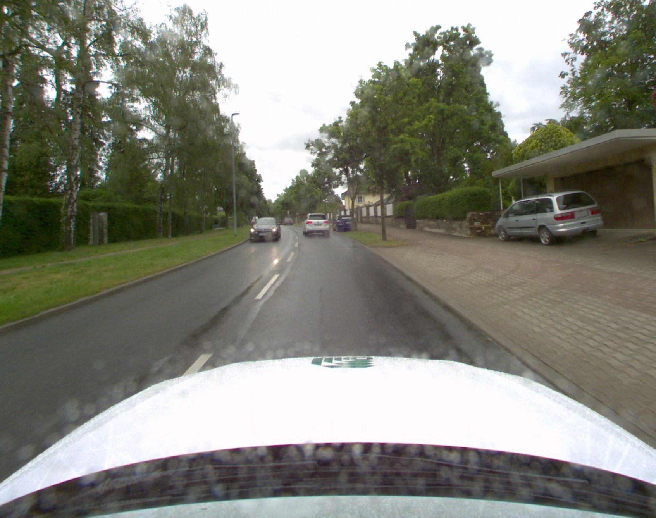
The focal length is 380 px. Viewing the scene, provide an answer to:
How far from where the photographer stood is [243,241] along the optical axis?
22246mm

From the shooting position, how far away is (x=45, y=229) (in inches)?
733

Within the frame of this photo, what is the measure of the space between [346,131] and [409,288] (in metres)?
10.6

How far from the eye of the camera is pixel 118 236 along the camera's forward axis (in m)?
25.6

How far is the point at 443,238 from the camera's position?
1765cm

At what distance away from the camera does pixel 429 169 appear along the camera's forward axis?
107ft

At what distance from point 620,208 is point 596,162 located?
1.85 meters

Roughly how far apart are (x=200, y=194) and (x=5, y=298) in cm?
3681

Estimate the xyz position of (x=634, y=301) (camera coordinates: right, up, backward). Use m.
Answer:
(4.29, -0.57, -5.25)

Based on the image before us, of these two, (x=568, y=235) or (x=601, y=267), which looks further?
(x=568, y=235)

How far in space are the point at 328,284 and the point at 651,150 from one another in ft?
36.1

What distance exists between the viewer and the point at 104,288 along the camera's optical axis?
812 cm

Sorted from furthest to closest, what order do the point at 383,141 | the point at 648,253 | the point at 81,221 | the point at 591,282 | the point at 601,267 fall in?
the point at 81,221, the point at 383,141, the point at 648,253, the point at 601,267, the point at 591,282

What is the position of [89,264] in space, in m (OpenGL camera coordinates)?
(-6.97, -0.10, -11.29)

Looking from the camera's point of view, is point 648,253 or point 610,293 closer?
point 610,293

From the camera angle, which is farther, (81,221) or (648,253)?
(81,221)

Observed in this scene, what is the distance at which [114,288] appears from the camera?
8249 millimetres

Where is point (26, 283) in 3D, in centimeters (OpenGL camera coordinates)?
(-635, -48, -823)

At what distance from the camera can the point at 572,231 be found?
39.8 feet

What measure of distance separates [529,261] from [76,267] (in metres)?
12.0

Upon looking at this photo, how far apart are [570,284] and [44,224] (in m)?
21.9

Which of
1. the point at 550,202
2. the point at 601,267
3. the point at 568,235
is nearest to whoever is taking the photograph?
the point at 601,267

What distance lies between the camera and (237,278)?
9.49 metres
